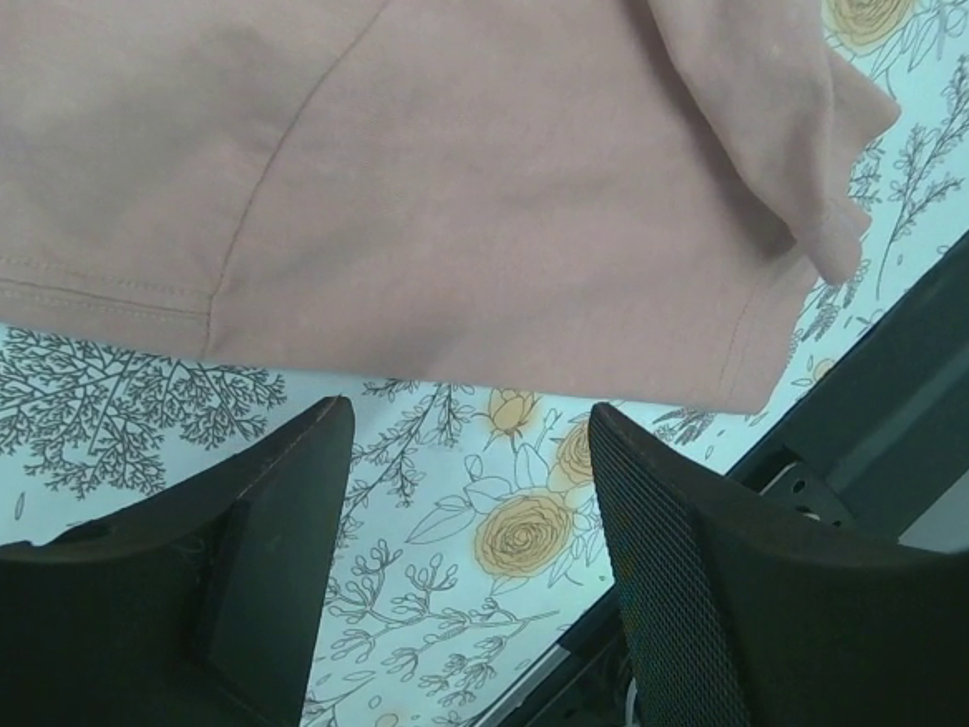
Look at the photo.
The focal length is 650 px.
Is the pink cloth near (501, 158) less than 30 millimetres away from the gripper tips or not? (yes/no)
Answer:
No
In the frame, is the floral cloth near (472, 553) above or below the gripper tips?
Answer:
Below
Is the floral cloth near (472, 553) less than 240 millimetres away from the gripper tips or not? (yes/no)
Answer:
Yes
